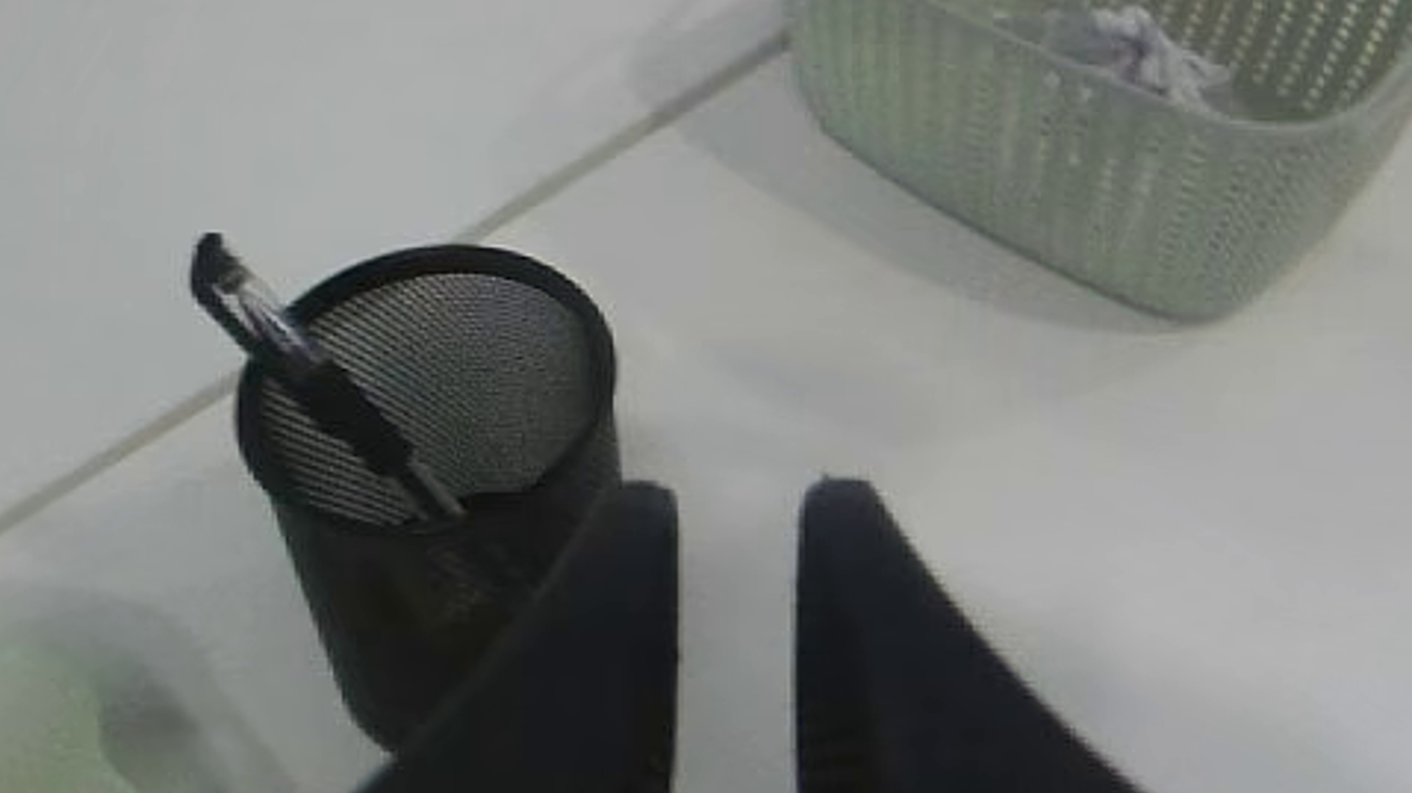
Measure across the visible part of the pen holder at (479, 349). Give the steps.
Actual span: about 7.5 cm
Edges: (286, 544), (613, 408)
Apparent span = sqrt((613 - 286)^2 + (544 - 408)^2) = 354 px
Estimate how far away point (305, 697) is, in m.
0.376
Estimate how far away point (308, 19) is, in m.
0.601
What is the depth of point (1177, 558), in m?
0.404
